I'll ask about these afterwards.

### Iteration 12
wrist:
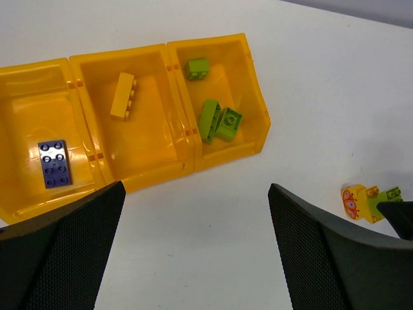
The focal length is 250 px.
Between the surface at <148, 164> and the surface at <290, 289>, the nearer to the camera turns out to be the surface at <290, 289>.

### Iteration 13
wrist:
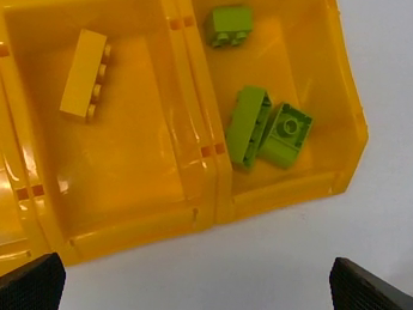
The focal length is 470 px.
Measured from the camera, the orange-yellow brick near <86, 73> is 352 millimeters away.
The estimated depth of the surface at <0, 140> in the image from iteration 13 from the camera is 292 millimeters.

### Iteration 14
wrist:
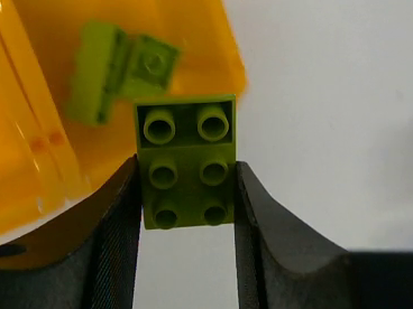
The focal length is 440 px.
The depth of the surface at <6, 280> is 51 millimeters.
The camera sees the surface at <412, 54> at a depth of 441 millimeters.
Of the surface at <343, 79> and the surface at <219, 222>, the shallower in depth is the surface at <219, 222>.
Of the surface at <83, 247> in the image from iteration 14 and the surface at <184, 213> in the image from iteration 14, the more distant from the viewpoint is the surface at <184, 213> in the image from iteration 14.

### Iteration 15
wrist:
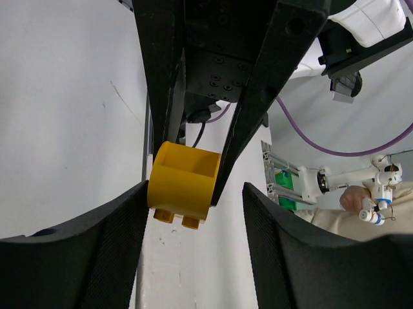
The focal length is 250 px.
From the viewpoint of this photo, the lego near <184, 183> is 123 millimeters away.
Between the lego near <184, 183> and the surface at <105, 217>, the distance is 42 millimeters.
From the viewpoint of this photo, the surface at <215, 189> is 149 millimeters away.
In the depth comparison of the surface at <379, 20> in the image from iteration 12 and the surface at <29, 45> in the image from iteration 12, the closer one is the surface at <29, 45> in the image from iteration 12.
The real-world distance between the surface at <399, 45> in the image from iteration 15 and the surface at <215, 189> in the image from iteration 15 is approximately 386 millimeters.
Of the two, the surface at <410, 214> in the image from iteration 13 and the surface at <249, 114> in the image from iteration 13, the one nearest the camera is the surface at <249, 114> in the image from iteration 13.
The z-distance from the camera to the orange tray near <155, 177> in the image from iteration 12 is 355 millimeters.
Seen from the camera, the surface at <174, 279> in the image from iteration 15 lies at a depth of 474 millimeters.
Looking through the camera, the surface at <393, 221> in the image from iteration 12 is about 368 millimeters away.
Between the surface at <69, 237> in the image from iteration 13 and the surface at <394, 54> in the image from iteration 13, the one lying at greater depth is the surface at <394, 54> in the image from iteration 13.
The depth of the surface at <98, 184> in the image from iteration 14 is 268 millimeters.
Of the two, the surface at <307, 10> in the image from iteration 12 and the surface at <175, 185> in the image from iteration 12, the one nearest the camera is the surface at <175, 185> in the image from iteration 12.
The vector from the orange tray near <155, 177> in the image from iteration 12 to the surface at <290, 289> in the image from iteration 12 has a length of 268 millimeters.
